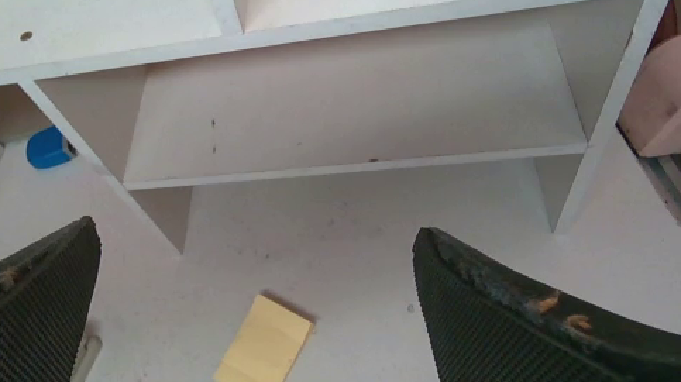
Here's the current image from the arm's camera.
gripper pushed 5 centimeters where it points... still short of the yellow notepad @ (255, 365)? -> yep
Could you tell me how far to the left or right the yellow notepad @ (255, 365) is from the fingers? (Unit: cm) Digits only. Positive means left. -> 0.4
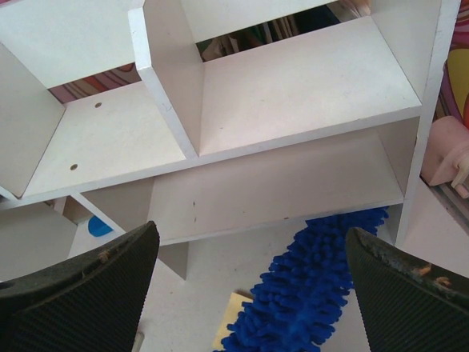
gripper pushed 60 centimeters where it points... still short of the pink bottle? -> nope
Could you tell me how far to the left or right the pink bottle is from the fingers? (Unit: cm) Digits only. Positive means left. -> -26.5
